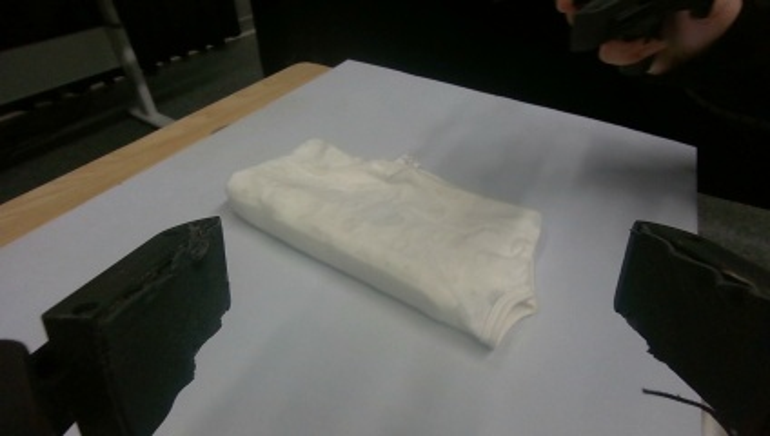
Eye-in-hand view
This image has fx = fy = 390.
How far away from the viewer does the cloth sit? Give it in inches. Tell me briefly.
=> Maybe 12.4 inches.
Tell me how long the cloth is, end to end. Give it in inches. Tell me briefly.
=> Best guess, 10.0 inches.
